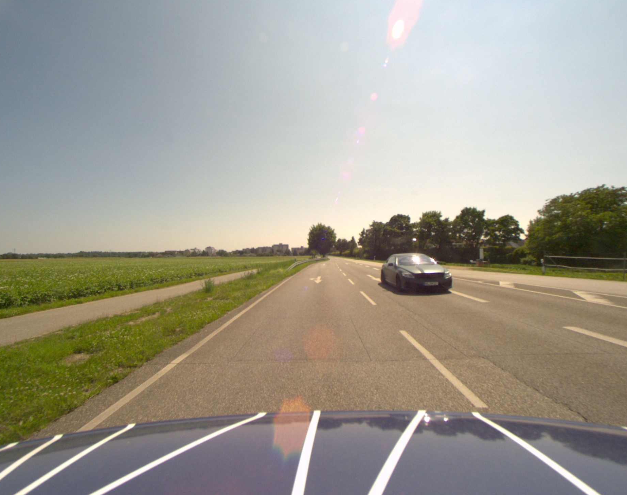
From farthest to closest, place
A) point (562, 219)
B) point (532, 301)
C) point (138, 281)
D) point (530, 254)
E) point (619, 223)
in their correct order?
point (530, 254)
point (562, 219)
point (619, 223)
point (138, 281)
point (532, 301)

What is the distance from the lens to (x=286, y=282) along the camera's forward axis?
17.8m

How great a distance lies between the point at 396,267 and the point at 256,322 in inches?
296

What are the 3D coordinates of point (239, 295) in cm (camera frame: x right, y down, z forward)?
(-290, 190, 1210)

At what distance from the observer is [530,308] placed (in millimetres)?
8186

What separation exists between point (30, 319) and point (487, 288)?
15.8 m

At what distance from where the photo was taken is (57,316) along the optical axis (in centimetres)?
954

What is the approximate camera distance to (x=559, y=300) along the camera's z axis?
9288 millimetres

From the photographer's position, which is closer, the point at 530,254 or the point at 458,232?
the point at 530,254

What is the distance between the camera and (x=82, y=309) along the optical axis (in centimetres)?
1095

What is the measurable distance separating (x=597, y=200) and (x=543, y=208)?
8300mm

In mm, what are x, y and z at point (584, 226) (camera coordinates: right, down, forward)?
(44085, -3369, 49766)

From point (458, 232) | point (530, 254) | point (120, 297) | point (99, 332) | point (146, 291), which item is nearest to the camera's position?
point (99, 332)

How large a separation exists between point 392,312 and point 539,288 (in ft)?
25.0

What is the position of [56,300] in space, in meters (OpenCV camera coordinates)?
(-9.42, 1.95, 11.40)

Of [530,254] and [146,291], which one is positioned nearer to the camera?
[146,291]

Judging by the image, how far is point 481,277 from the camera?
17.7 meters

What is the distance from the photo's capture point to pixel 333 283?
54.4 ft

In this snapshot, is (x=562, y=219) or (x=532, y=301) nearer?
(x=532, y=301)

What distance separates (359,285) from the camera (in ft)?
49.9

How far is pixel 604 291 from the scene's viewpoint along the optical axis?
1112 cm

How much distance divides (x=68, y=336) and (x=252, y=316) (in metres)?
3.96

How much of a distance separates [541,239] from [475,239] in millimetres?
18984
